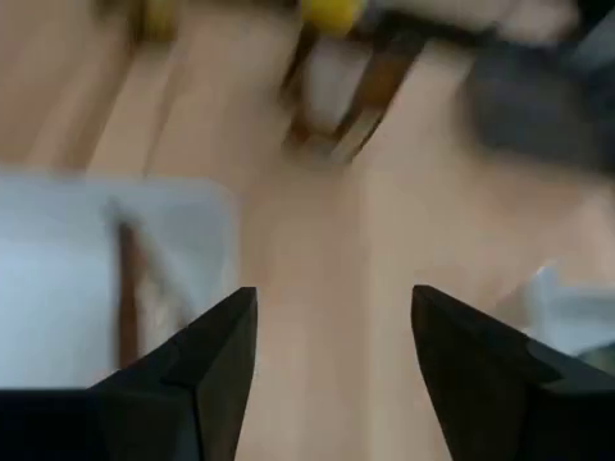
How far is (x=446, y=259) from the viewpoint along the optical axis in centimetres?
36.6

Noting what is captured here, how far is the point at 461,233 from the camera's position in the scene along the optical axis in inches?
15.17

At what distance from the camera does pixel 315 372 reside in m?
0.288

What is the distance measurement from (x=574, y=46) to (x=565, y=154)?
0.248 metres

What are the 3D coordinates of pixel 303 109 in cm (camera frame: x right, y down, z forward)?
(-0.4, -10.2, 35.2)

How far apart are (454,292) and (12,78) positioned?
42.1 centimetres

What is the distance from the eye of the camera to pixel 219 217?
25.1cm

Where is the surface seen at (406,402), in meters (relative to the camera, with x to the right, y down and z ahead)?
(0.070, 0.121, 0.292)

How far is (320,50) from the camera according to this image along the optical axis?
0.305 meters

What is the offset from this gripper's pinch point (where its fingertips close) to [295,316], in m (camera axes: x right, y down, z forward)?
(-0.016, 0.045, 0.195)

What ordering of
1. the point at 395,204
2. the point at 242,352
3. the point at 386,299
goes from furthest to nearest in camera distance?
1. the point at 395,204
2. the point at 386,299
3. the point at 242,352

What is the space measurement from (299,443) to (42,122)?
12.57 inches

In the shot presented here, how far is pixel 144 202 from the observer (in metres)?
0.252

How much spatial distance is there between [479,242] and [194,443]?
369 mm

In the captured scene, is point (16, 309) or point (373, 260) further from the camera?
point (373, 260)

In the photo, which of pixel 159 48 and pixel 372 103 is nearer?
pixel 372 103

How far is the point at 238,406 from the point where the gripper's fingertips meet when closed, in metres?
0.037

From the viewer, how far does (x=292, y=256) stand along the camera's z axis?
1.083 feet

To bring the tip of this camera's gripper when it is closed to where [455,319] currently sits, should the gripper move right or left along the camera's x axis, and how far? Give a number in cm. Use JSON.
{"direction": "right", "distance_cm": 2.2}

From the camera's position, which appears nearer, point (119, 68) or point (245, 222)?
point (245, 222)

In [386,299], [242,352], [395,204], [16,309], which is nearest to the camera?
[242,352]

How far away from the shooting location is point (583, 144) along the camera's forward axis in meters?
0.421

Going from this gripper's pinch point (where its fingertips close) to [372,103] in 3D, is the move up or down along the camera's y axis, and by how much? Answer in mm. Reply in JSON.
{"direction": "up", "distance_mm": 121}

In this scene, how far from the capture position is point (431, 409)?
0.965 feet

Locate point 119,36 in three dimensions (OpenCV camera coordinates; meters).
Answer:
(-0.188, -0.195, 0.408)

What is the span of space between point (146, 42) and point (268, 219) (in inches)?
8.73

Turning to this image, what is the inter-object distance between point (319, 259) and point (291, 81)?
0.602 feet
